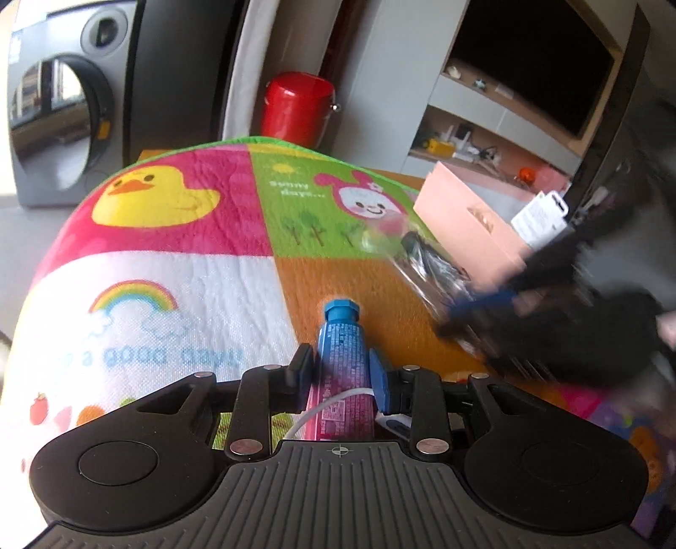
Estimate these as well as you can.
[request] Report the depth difference of the play mat at (169,275) with respect to the spot at pixel (352,397).
[reply] 5.9 centimeters
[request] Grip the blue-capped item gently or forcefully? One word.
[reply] Gently
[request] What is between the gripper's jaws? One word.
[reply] Tube
[request] 6.2 centimeters — is the spot at pixel (347,345) closer than that to the camera? (Y/N)
[reply] N
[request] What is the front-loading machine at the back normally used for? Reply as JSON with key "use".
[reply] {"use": "washing clothes"}
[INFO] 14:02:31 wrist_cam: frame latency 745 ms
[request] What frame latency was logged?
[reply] 745 ms
[request] i need the depth for the blue-capped tube at (338,351)
[reply] 14.0 centimeters
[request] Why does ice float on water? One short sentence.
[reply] Ice is less dense than liquid water.
